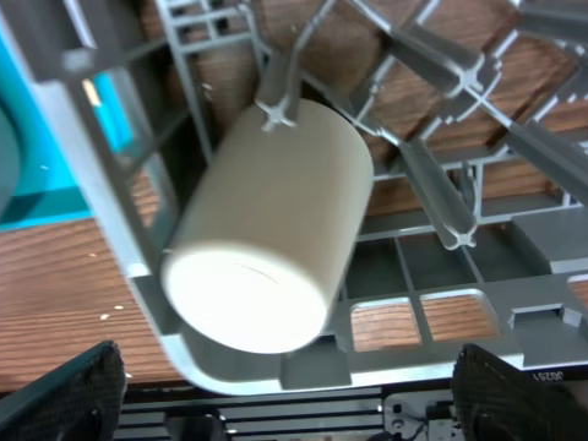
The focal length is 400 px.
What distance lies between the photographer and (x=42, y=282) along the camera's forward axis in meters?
0.274

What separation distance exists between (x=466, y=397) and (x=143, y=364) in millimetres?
284

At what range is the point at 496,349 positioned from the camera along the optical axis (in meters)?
0.159

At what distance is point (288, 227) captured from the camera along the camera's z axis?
12.7 centimetres

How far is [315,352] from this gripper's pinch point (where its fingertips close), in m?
0.087

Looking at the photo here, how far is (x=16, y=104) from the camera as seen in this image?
0.203m

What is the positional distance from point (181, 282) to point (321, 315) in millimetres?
46

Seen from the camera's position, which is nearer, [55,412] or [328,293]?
[55,412]

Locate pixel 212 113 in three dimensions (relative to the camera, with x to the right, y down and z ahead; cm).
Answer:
(-4.2, -5.5, 20.2)

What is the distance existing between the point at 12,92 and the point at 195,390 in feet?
0.812

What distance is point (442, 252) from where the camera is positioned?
213mm

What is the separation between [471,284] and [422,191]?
0.057 metres

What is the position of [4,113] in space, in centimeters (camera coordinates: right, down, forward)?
(-15.2, -5.6, 20.4)

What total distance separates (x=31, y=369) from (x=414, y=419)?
1.028 feet

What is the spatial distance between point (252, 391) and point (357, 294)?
0.219 ft

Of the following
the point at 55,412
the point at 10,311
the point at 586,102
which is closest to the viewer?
the point at 55,412

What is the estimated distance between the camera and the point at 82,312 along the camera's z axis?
288 millimetres

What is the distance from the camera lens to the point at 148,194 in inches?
9.23

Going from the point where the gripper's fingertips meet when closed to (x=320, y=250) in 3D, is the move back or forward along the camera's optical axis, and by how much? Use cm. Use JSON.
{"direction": "forward", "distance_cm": 3.7}

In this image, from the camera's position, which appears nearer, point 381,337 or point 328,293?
point 328,293

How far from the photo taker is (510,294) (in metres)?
0.176

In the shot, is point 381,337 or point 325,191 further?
point 381,337

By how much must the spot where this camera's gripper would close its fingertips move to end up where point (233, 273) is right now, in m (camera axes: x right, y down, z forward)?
(-0.016, -0.018, 0.025)

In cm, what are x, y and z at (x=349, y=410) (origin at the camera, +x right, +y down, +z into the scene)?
(4.4, 15.1, 31.6)

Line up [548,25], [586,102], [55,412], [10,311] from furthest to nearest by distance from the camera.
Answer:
[10,311], [586,102], [548,25], [55,412]

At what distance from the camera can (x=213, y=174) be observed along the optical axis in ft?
0.492

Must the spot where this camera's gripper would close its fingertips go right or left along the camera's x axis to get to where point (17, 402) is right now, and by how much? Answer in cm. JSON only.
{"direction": "left", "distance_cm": 4.3}
